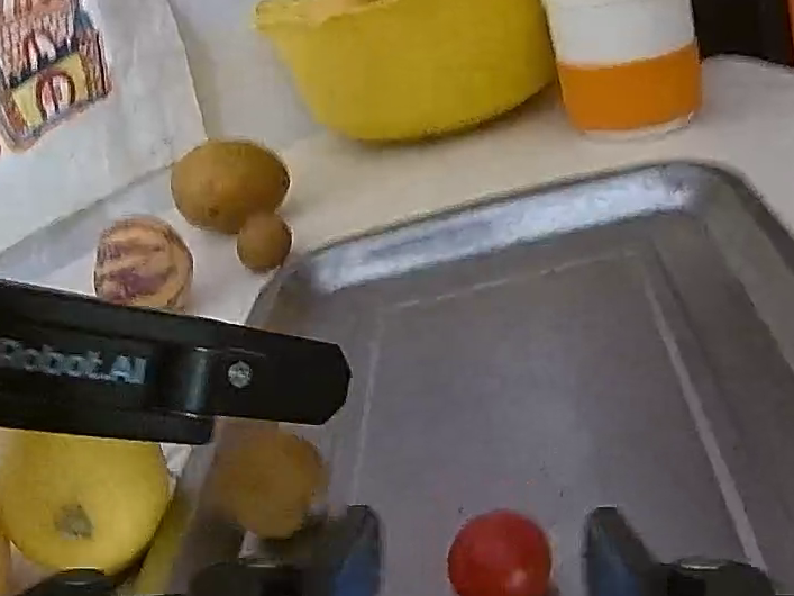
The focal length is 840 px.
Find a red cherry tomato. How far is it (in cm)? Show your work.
Pixel: (500, 562)
Endpoints: (448, 580), (552, 553)
Span in the image = √((552 - 448)² + (580 - 553)²) = 107 px
True span ≈ 2.3 cm
Distance from the camera = focal length · true span / span in the image = 840 · 2.3 / 107 = 18.1 cm
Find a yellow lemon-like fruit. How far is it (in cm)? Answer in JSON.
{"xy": [80, 502], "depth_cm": 19.0}
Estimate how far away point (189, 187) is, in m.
0.417
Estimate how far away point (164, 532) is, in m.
0.210
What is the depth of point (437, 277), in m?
0.336
